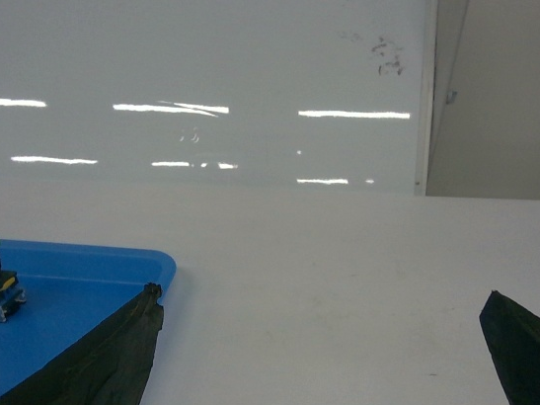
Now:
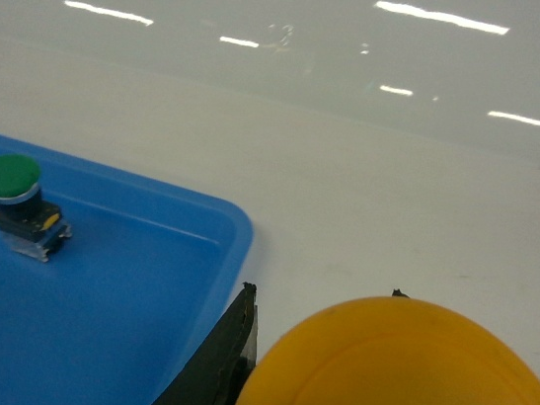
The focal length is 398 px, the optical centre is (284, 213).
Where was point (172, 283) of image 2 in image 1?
hidden
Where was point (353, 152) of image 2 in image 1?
[261, 210]
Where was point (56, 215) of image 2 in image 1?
[13, 279]
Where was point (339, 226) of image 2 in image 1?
[250, 260]
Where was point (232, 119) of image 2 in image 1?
[160, 203]
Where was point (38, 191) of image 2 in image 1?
out of view
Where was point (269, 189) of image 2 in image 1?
[192, 245]
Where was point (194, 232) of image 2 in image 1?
[130, 281]
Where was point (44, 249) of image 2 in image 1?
[3, 310]
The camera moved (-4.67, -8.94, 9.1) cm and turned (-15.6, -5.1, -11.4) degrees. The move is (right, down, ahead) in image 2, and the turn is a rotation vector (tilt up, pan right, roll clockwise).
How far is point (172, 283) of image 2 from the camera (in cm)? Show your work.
In image 1: hidden, so can't triangulate
Depth ≈ 30.5 cm
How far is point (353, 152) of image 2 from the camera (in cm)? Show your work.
In image 1: (261, 210)
Lens distortion: small
Corrected for the turn = (261, 210) rotated by (15.6, 5.1, 11.4) degrees = (308, 98)
Disparity in y = 98 − 152 = -54 px
Pixels from centre = 98 − 213 = -115 px
Depth = (focal length × move down − pixels from centre × move ahead) / disparity = (398 × (-8.94) − (-115) × 9.1) / (-54) = (-3558.12 − (-1046.5)) / (-54) = -2511.62 / (-54) = 46.5 cm
